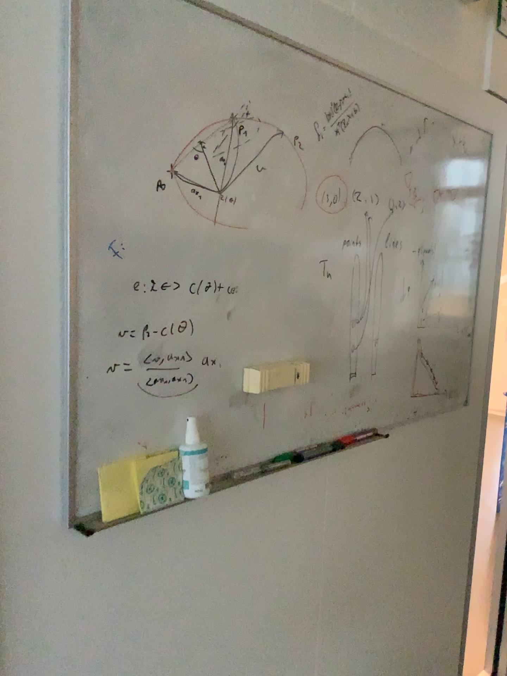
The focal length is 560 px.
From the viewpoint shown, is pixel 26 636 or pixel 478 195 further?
pixel 478 195

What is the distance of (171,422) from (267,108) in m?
0.54

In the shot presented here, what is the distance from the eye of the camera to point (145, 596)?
907 mm

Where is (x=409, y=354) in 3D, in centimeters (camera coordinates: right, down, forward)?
(38, 6, 136)

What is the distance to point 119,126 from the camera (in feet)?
2.48

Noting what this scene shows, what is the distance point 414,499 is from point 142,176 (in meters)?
1.13

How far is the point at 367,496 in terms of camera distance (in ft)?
4.35

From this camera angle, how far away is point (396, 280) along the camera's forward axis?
1.28 metres

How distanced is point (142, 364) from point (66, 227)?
0.23 metres

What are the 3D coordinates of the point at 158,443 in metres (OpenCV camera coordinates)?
(-0.15, 0.18, 0.87)

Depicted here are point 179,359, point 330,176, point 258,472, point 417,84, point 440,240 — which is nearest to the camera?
point 179,359

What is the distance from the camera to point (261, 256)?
972 mm

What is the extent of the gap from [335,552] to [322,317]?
55 cm

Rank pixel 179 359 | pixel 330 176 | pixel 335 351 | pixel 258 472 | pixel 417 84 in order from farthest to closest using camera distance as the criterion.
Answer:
pixel 417 84
pixel 335 351
pixel 330 176
pixel 258 472
pixel 179 359

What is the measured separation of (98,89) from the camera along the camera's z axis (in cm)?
73

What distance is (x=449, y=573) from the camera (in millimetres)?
1686

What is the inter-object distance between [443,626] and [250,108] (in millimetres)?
1599

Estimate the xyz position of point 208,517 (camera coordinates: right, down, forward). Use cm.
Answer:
(-8, 33, 99)

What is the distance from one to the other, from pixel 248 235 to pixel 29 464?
489 millimetres

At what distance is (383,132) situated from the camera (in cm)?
118

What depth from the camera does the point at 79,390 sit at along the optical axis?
0.76 m

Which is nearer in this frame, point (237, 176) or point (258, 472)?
point (237, 176)
